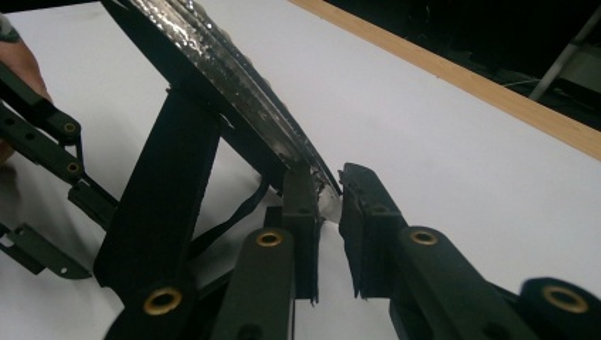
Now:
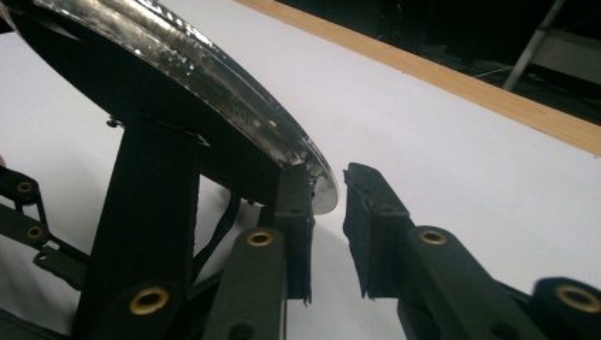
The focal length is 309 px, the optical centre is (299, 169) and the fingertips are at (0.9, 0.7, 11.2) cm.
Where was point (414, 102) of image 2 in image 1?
[447, 107]
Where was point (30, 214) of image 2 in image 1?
[70, 152]
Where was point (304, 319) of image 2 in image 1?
[311, 318]
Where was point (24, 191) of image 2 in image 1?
[69, 131]
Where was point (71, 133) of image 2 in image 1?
[109, 93]
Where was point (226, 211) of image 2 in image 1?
[253, 194]
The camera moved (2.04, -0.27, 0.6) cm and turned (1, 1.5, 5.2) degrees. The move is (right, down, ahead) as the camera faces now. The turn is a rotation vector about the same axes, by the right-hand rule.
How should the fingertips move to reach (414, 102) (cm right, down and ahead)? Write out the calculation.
Same point in image 1: (447, 107)
Lens distortion: small
Without the rotation = (447, 107) rotated by (-1, -1.5, -5.2) degrees = (431, 101)
Parallax in x = 431 - 414 = 17 px
Pixels from centre = 431 - 299 = 132 px
Depth = (focal length × move right - pixels from centre × move ahead) / parallax = (309 × 2.04 - 132 × 0.6) / 17 = (630.36 - 79.2) / 17 = 551.16 / 17 = 32.4 cm
Right of the camera = (x - centre x) × depth / focal length = (414 - 299) × 32.4 / 309 = 12.1 cm
Down from the camera = (y - centre y) × depth / focal length = (102 - 169) × 32.4 / 309 = -7.0 cm
From the fingertips = (right, down, depth) - fingertips = (12.1, -7.0, 32.4) - (0.9, 0.7, 11.2) = (11.2, -7.7, 21.2) cm
Would the fingertips close on that exact spot? no
